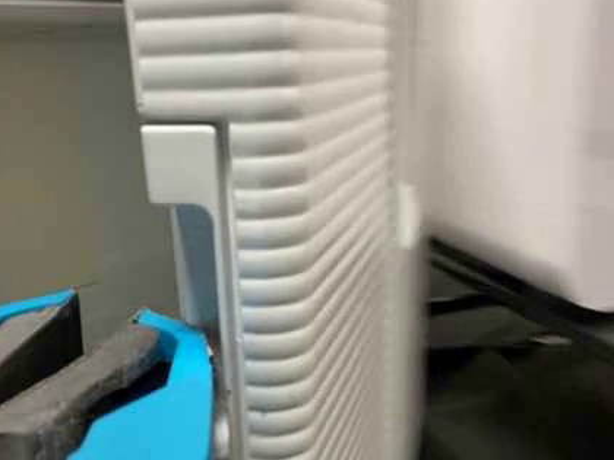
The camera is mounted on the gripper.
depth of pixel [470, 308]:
66.3 cm
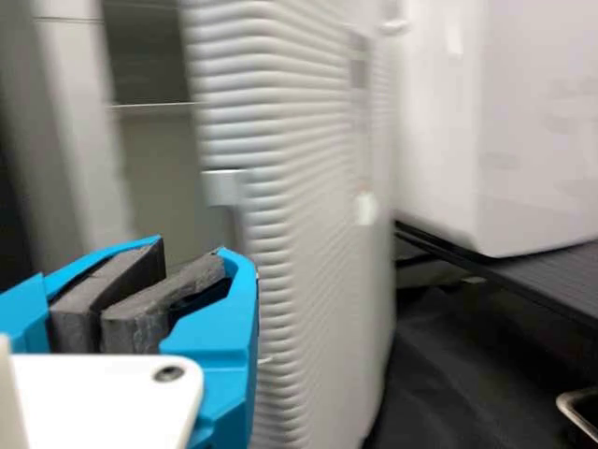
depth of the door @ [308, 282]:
23.5 cm
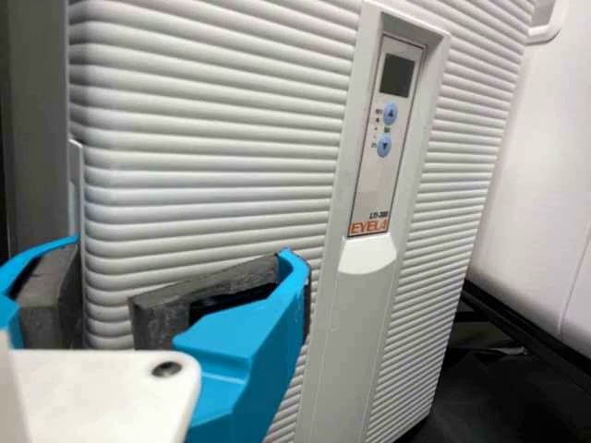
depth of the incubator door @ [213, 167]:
18.0 cm
